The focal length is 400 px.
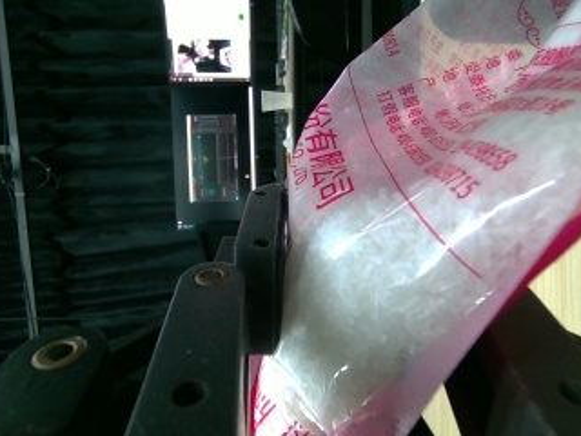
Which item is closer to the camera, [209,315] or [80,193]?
[209,315]

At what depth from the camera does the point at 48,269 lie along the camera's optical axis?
2198 millimetres

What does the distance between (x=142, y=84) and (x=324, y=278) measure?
87.31 inches

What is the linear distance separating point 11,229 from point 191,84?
1.342 m

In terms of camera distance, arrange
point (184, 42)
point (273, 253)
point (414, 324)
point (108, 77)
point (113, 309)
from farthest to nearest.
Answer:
point (113, 309) → point (108, 77) → point (184, 42) → point (273, 253) → point (414, 324)

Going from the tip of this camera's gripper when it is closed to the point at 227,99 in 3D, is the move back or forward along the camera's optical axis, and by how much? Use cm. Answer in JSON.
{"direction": "forward", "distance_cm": 157.6}

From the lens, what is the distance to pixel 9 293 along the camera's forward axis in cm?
222.2

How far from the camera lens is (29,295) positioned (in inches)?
87.35

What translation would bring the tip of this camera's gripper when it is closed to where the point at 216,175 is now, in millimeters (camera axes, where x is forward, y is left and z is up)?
(1626, 332, 188)

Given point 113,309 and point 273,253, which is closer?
point 273,253

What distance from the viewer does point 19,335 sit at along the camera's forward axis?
89.24 inches

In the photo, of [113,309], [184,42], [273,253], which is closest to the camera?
[273,253]

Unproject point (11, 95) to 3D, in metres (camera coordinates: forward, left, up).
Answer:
(2.055, 1.428, 0.629)

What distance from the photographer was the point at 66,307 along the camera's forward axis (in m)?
2.240

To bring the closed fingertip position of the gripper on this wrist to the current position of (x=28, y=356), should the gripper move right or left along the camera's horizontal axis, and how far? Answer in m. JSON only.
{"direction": "left", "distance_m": 0.052}

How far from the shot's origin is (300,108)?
129.4 cm

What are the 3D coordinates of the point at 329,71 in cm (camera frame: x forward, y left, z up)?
(187.5, -18.8, 69.8)

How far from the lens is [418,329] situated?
64mm

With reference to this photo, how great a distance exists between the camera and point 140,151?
6.882 ft

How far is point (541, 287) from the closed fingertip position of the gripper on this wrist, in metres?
0.283

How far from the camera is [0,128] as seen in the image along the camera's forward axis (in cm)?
208.1

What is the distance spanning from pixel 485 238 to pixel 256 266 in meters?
0.045

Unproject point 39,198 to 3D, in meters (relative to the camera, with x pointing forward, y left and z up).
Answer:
(2.133, 1.338, 0.102)

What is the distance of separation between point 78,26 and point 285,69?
128.6 centimetres

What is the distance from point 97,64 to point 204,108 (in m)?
0.766

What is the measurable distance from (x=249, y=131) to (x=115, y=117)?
0.834 meters

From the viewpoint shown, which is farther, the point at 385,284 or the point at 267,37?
the point at 267,37
